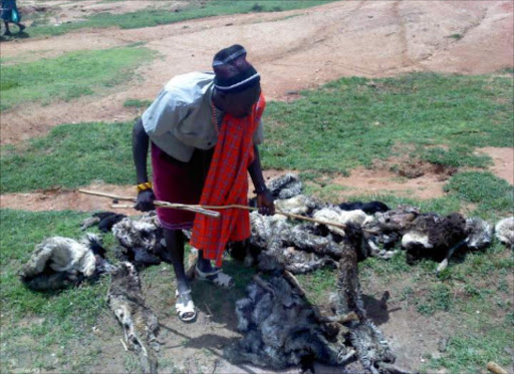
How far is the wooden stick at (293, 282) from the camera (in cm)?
392.6
